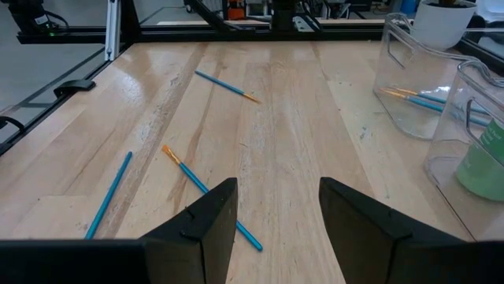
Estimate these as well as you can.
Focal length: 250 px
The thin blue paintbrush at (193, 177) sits 173 millimeters from the gripper's fingertips.
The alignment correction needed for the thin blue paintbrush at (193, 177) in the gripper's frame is 74 millimeters left and 70 millimeters down.
